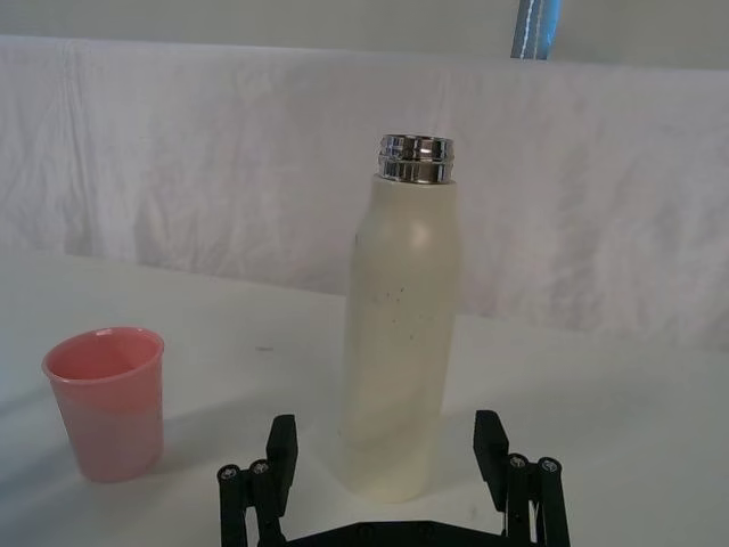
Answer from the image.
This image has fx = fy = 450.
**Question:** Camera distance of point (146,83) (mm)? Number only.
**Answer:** 631

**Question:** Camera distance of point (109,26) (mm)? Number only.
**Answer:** 809

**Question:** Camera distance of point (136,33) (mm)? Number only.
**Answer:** 805

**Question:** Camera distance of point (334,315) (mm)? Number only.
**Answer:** 548

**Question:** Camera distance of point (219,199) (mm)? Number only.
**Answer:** 662

